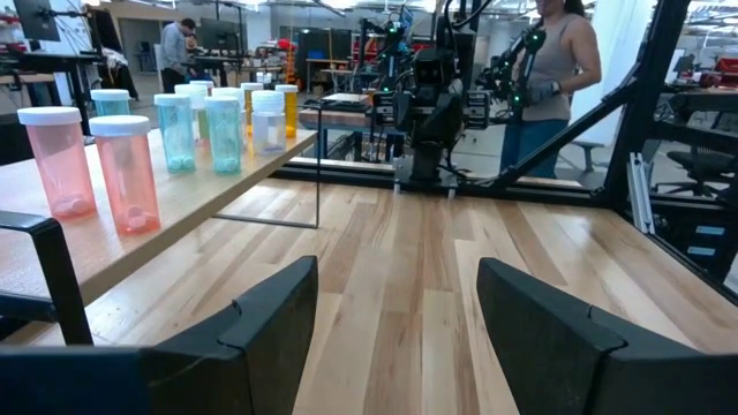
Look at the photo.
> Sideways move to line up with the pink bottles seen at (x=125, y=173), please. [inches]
About 5.7 inches left.
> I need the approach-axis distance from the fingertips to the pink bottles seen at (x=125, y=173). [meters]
0.099 meters more.
